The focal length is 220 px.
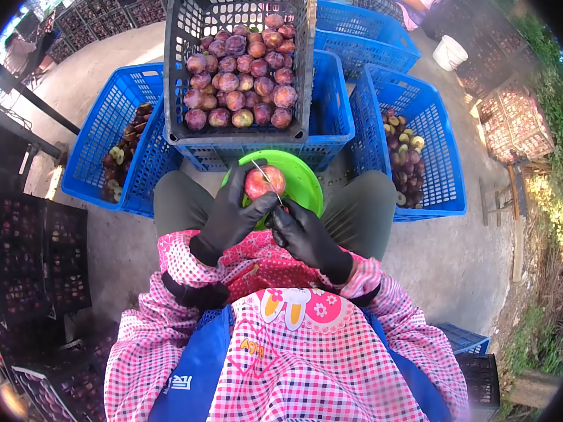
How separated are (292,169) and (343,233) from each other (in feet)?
0.872

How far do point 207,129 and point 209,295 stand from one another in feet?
1.393

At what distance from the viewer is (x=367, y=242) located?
1.409 feet

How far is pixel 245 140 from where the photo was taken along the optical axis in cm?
48.9

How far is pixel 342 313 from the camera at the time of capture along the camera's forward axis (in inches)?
10.15

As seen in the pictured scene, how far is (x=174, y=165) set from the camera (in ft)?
2.504

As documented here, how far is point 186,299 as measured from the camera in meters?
0.297

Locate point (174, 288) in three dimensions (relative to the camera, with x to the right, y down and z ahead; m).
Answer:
(-0.166, 0.120, 0.292)

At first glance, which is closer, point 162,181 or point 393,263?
point 162,181

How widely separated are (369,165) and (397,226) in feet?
1.092

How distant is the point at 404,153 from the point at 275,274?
2.283 feet

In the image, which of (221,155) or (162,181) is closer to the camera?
(162,181)

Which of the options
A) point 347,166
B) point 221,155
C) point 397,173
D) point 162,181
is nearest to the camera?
point 162,181

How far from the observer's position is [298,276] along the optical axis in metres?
0.369

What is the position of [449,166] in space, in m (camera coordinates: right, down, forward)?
(0.625, -0.169, 0.612)

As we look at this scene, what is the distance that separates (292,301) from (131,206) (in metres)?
0.572

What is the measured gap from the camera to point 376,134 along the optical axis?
1.970 ft

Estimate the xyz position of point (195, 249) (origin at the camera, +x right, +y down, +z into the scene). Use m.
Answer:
(-0.128, 0.056, 0.299)

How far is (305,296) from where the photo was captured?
27.0 cm

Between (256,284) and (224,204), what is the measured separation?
0.501ft

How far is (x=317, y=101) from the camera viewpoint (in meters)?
0.814

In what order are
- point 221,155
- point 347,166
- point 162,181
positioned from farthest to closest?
1. point 347,166
2. point 221,155
3. point 162,181
